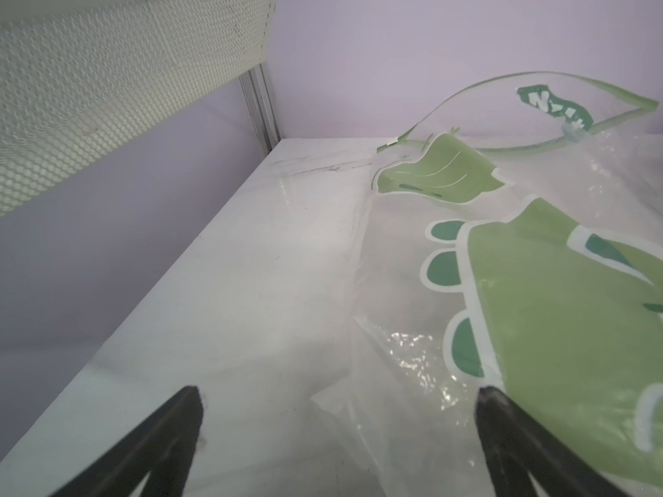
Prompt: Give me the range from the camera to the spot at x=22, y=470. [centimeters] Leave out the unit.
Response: 18

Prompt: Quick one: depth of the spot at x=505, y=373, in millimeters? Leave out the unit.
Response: 88

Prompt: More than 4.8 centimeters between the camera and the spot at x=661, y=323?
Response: Yes

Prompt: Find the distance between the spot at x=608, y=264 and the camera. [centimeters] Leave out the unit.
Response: 11

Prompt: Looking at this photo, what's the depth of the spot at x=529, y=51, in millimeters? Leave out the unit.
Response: 318

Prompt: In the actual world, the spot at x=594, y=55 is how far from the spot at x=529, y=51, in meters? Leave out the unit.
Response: 0.07

